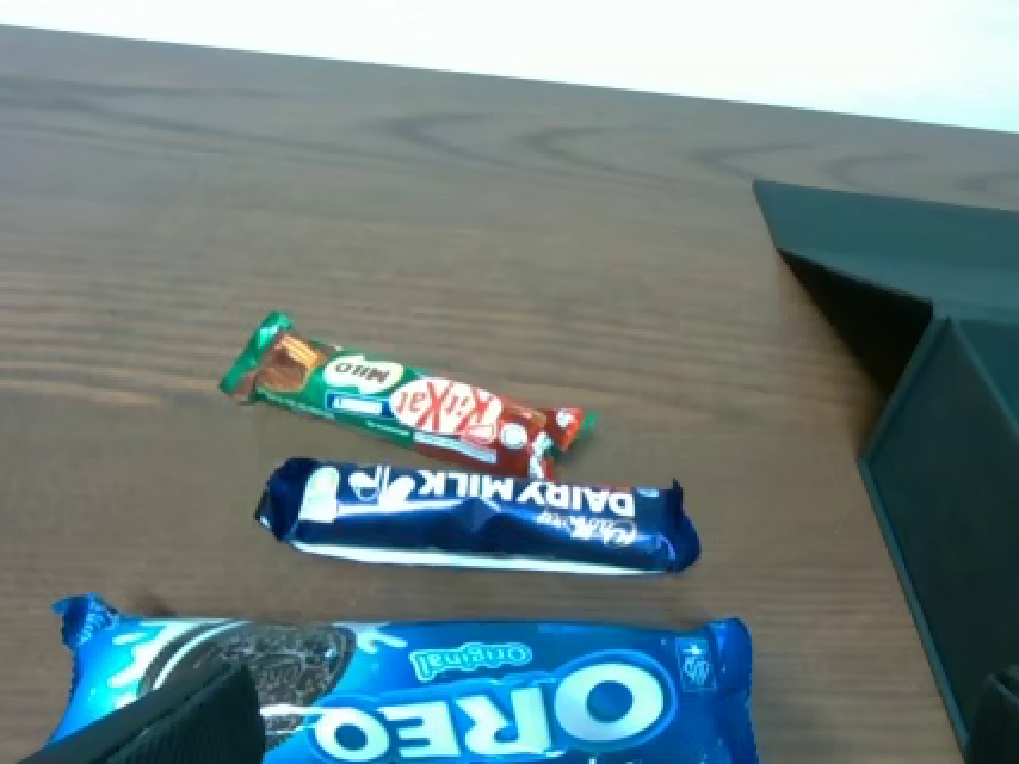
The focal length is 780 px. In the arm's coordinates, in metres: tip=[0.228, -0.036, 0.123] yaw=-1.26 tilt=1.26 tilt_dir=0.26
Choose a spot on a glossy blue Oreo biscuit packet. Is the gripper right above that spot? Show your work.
Glossy blue Oreo biscuit packet: pixel (464, 717)
Spot straight below the gripper: below the picture
Offset right in the picture ≈ -0.020 m
Offset up in the picture ≈ 0.041 m
Picture right, in the arm's axes = (cos(yaw), sin(yaw)) = (cos(-1.26), sin(-1.26)) = (0.306, -0.952)
Picture up, in the arm's axes = (-sin(yaw), cos(yaw)) = (0.952, 0.306)
Move = offset right · picture right + offset up · picture up = -0.020 · (0.306, -0.952) + 0.041 · (0.952, 0.306) = (0.033, 0.032) m
New position = tip + move = (0.228, -0.036) + (0.033, 0.032) = (0.261, -0.004) m
Length of the move = √(0.033² + 0.032²) = 0.046 m
Lined up (within 0.02 m)? 0.046 ≥ 0.02, so no
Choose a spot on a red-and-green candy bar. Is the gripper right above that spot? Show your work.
Red-and-green candy bar: pixel (430, 414)
Spot straight below the gripper: below the picture
Offset right in the picture ≈ -0.049 m
Offset up in the picture ≈ 0.163 m
Picture right, in the arm's axes = (cos(yaw), sin(yaw)) = (cos(-1.26), sin(-1.26)) = (0.306, -0.952)
Picture up, in the arm's axes = (-sin(yaw), cos(yaw)) = (0.952, 0.306)
Move = offset right · picture right + offset up · picture up = -0.049 · (0.306, -0.952) + 0.163 · (0.952, 0.306) = (0.140, 0.097) m
New position = tip + move = (0.228, -0.036) + (0.140, 0.097) = (0.368, 0.061) m
Length of the move = √(0.140² + 0.097²) = 0.170 m
Lined up (within 0.02 m)? 0.170 ≥ 0.02, so no
